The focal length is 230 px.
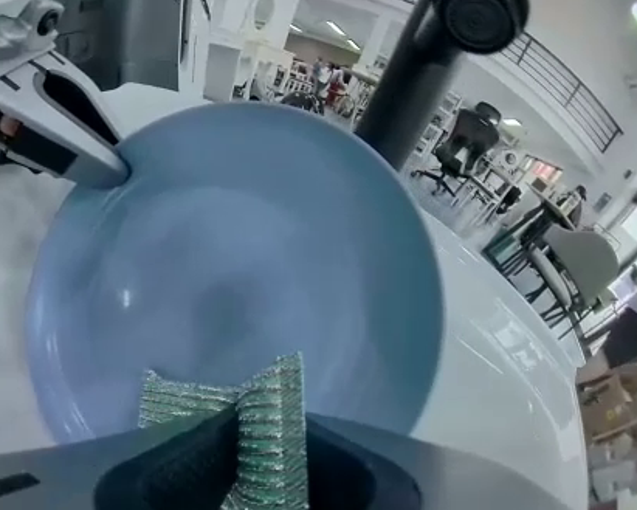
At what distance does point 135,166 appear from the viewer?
0.128 m

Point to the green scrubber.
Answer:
(256,439)

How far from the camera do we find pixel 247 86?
8.759 ft

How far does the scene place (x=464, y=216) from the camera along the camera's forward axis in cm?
276.7

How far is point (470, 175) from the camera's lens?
8.513ft

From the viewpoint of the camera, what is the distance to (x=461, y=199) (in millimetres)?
3086

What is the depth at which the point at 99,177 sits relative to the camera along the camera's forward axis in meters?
0.108
